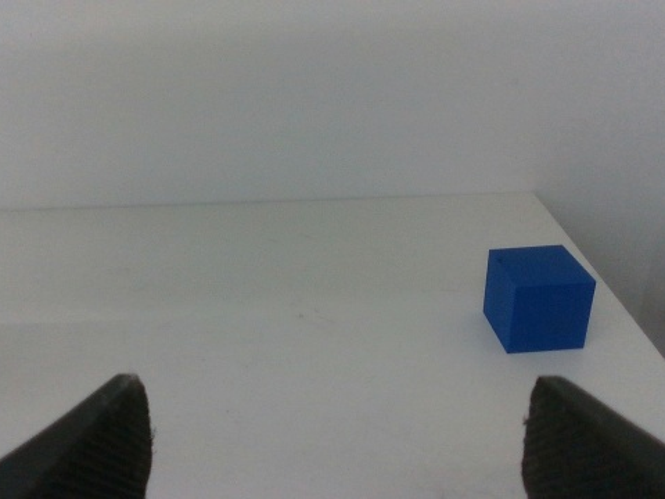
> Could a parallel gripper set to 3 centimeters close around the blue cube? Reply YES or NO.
NO.
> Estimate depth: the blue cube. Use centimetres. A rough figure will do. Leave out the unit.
38
